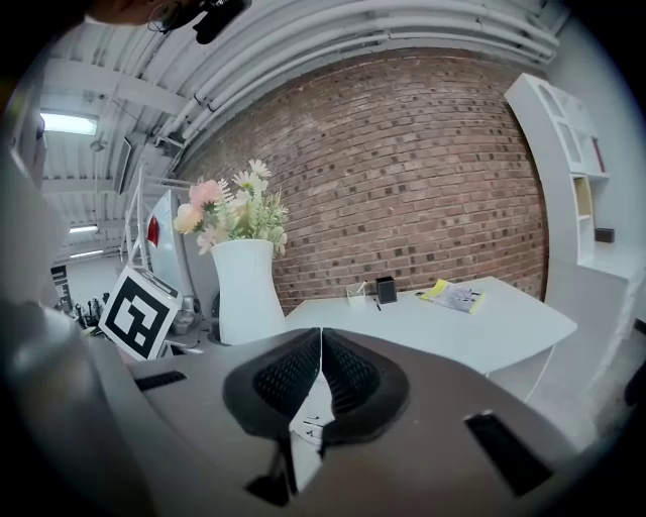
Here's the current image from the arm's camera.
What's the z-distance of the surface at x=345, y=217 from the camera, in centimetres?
87.7
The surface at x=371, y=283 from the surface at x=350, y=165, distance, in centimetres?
71.6
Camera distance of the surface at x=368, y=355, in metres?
0.068
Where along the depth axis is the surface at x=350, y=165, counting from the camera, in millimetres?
817
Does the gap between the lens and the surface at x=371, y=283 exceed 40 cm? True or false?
true
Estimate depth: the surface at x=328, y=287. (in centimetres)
97.8
